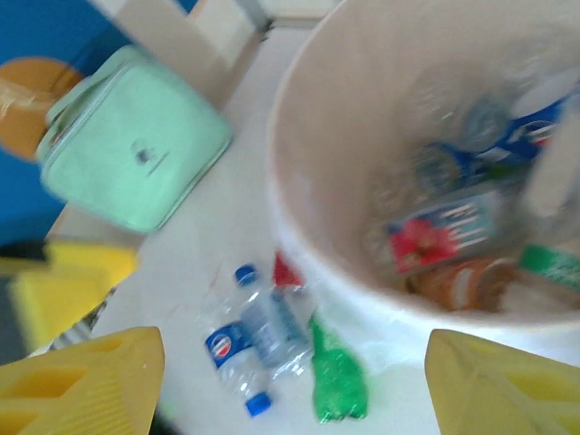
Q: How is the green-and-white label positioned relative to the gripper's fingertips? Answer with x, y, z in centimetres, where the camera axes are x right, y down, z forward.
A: [17.5, 0.5, 14.1]
